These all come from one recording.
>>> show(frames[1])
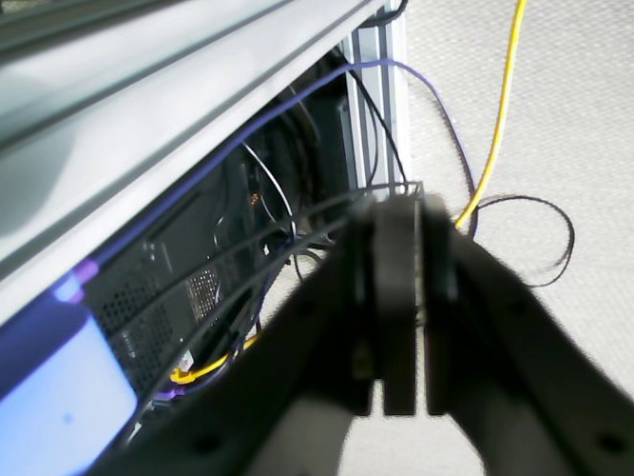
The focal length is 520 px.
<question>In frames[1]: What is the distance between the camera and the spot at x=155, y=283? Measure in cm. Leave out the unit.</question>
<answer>51.9</answer>
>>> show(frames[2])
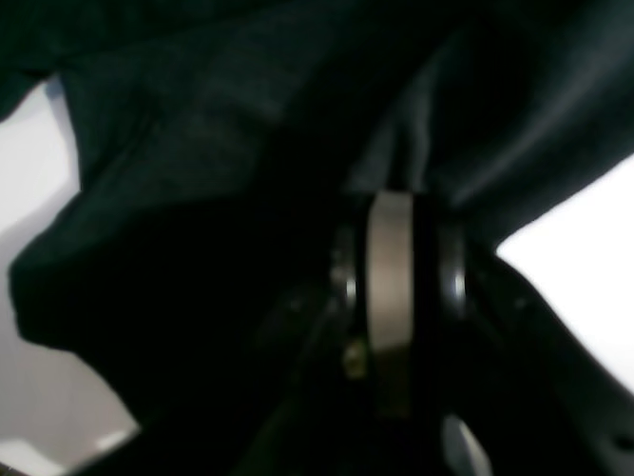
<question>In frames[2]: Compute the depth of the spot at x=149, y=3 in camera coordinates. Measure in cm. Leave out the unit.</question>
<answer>19.9</answer>
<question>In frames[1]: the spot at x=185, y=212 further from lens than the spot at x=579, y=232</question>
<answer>no</answer>
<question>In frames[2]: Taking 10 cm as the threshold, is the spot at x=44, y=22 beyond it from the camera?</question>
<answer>yes</answer>
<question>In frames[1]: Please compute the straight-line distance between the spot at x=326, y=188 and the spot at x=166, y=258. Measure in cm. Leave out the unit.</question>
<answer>26.7</answer>
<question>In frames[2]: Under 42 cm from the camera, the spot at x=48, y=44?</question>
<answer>yes</answer>
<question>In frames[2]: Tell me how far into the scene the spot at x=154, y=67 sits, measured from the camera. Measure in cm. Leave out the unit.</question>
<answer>19.5</answer>
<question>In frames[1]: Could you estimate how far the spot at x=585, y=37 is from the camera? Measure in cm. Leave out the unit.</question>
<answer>55.3</answer>
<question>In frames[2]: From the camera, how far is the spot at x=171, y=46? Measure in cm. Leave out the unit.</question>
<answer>19.4</answer>
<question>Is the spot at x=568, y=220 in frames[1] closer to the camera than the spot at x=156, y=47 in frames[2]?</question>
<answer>no</answer>
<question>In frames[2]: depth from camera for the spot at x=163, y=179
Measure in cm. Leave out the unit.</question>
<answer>19.4</answer>
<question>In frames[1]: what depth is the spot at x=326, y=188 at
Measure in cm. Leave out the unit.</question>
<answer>73.0</answer>
